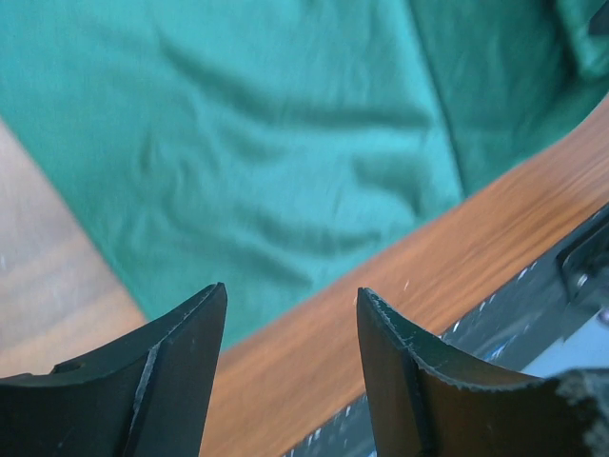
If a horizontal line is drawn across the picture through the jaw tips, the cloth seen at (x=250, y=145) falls above it.
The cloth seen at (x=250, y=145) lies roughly 4.5 in from the fingertips.
